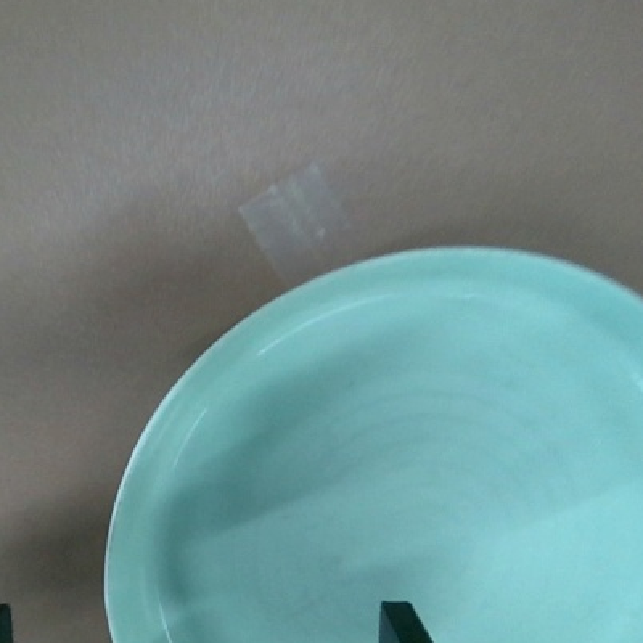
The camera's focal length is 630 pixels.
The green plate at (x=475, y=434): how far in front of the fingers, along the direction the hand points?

1.5 cm

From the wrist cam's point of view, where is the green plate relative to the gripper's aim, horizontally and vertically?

7.8 cm right, 4.6 cm up

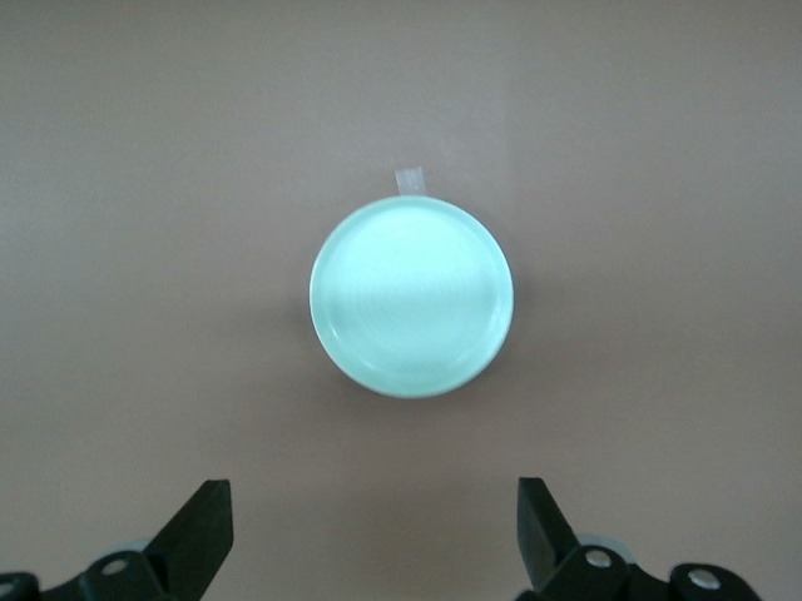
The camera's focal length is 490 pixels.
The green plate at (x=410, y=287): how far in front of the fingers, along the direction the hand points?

29.2 cm

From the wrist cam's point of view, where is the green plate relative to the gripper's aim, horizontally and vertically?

1.5 cm right, 5.4 cm up

